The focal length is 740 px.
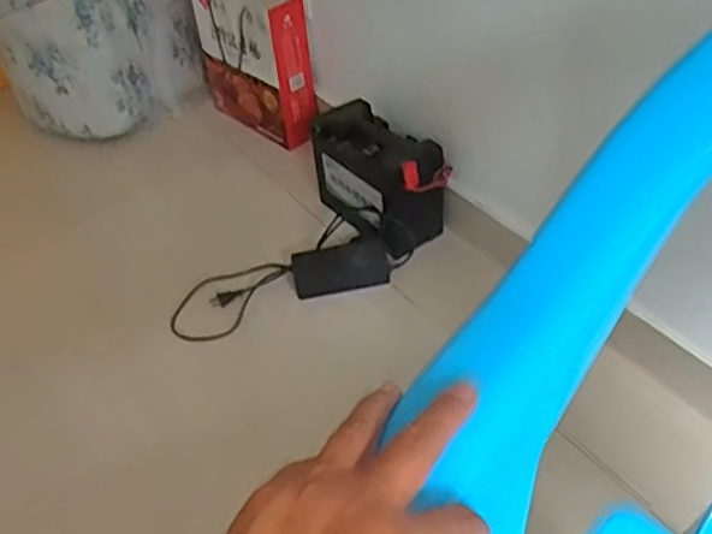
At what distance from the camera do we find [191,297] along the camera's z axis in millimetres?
1290

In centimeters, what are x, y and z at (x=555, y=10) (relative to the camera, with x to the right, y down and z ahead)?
(32.2, -41.6, 120.1)

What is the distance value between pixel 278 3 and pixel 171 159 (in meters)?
0.394

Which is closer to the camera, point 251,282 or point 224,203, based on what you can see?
point 251,282

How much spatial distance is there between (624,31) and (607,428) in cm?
65.6

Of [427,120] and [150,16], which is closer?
[427,120]

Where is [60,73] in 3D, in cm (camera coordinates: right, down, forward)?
(-62.0, -40.5, 155.8)

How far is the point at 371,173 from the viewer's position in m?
1.282

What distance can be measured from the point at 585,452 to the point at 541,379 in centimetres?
63.6

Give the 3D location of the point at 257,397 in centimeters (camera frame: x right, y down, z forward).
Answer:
(-17.2, 22.9, 130.4)

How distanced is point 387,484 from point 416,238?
1.024m

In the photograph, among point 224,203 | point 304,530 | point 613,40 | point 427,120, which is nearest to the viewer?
point 304,530

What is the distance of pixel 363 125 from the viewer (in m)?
1.302

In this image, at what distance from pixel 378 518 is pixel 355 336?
101.1 centimetres

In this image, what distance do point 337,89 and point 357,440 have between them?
1.273 m

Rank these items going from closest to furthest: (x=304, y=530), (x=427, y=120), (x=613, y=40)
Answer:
(x=304, y=530) → (x=613, y=40) → (x=427, y=120)

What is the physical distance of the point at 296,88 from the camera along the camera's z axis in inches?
60.96

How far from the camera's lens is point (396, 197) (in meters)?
1.280

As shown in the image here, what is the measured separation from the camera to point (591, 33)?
1210 mm

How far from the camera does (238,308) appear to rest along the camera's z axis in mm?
1267

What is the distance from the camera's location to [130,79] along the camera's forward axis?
5.272 ft

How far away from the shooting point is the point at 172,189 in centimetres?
155.2
